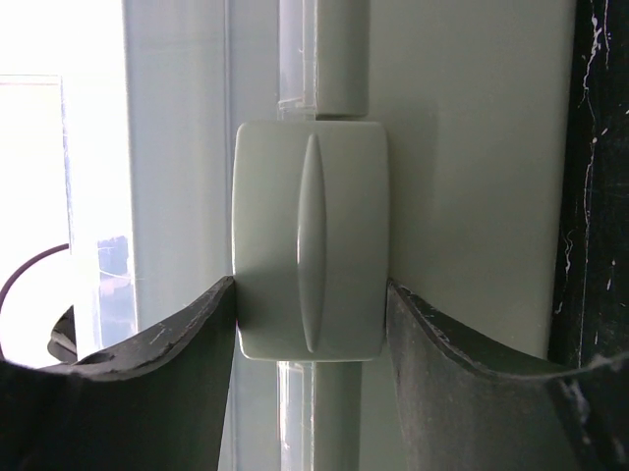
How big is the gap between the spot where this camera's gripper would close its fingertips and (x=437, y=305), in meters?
0.053

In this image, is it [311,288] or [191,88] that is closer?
[311,288]

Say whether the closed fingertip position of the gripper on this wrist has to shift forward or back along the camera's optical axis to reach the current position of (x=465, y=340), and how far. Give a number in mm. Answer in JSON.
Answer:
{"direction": "back", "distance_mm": 64}

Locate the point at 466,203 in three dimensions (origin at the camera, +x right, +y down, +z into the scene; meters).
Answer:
(0.060, -0.015, 0.156)

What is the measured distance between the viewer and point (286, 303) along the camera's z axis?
138 mm

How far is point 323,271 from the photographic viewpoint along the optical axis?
137 millimetres

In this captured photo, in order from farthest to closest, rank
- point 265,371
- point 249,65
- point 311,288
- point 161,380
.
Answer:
point 265,371 > point 249,65 > point 311,288 > point 161,380

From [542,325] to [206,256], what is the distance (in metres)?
0.154

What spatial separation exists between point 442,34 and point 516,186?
68mm

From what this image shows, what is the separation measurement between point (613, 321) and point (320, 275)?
10.8 centimetres

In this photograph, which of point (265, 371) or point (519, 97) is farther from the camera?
point (265, 371)

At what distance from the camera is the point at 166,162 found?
0.571 ft

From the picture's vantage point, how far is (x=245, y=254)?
13.7 centimetres

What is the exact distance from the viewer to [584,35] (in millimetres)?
156

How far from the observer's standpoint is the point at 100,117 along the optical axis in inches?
6.60

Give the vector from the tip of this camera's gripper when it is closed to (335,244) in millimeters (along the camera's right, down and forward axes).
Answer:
(8, -18, -13)

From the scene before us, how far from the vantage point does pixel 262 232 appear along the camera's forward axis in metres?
0.136

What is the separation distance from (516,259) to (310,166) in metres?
0.097

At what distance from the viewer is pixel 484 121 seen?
0.154m

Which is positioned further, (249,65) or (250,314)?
(249,65)

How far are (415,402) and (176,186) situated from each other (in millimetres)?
136

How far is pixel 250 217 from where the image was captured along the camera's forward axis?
136mm

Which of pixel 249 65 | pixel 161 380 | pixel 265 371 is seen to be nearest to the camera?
pixel 161 380

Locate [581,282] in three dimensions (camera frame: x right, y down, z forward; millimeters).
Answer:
(108, 17, 156)

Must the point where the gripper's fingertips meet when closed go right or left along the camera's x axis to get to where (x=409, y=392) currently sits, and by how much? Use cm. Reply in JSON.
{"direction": "right", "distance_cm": 2.7}

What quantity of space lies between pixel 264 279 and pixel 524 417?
0.098 m

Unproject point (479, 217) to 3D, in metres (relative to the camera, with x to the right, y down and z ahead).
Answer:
(0.066, -0.009, 0.158)
